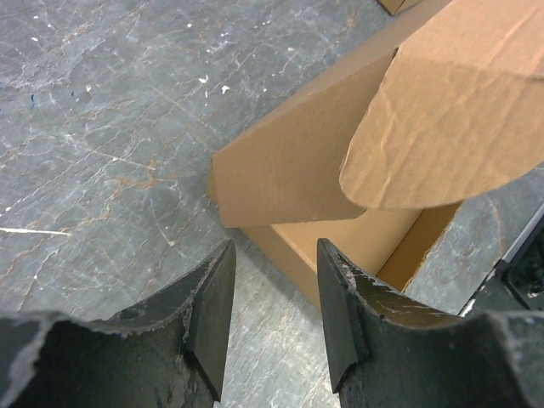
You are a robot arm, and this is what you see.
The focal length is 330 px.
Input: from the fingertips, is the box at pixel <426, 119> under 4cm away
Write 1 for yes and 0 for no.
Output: 0
